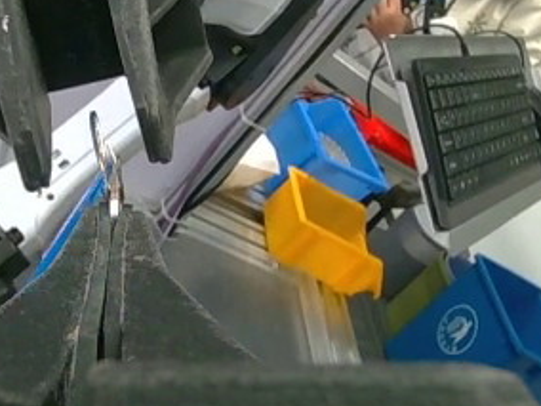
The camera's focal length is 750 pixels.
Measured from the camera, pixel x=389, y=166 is 1512 mm away.
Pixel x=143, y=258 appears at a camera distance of 115 mm.
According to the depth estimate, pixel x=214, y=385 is 33 mm from the camera.
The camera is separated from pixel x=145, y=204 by 917 mm.
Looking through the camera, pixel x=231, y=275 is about 952 mm away.
